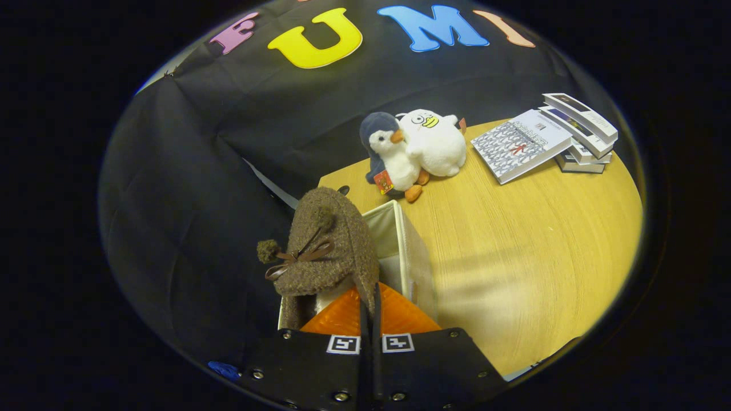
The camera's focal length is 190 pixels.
Question: I want to know how far the surface at (444, 189) is from the camera.
1: 42.9 cm
2: 95.7 cm
3: 64.1 cm
Answer: 1

Question: Need to know if the surface at (483, 271) is further from the camera than the surface at (286, 341).
1: Yes
2: No
Answer: 1

Question: How far back from the surface at (396, 132) is the surface at (474, 135) along the optical axis?
1: 5.3 cm
2: 18.1 cm
3: 12.0 cm
4: 8.0 cm
Answer: 3

Question: Is the surface at (241, 259) less than 33 cm out from the lens?
1: Yes
2: No
Answer: 2

Question: What's the length of the vector from the surface at (216, 181) to the surface at (396, 132)?
1: 77.9 cm
2: 39.3 cm
Answer: 1

